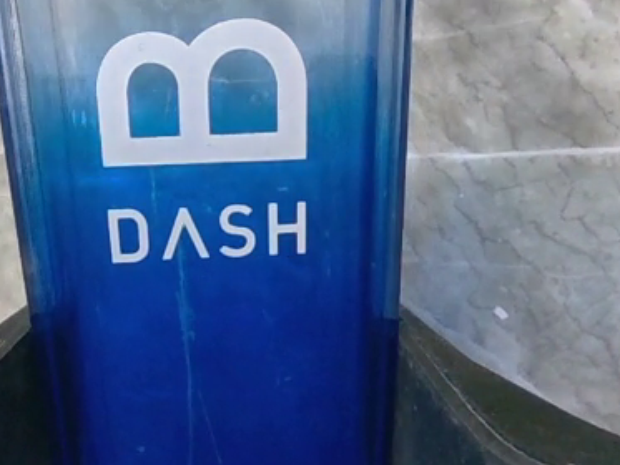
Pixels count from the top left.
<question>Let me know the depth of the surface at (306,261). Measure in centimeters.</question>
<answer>11.0 centimeters from the camera.</answer>
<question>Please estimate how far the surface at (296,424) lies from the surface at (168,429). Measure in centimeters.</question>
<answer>Looks like 2.1 centimeters.</answer>
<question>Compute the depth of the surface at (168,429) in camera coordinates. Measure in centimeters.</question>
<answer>Somewhere near 11.4 centimeters.</answer>
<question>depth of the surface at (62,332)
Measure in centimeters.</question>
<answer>About 10.9 centimeters.</answer>
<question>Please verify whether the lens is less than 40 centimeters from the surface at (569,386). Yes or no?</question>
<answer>Yes.</answer>
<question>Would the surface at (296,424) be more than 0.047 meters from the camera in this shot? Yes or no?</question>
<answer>Yes.</answer>
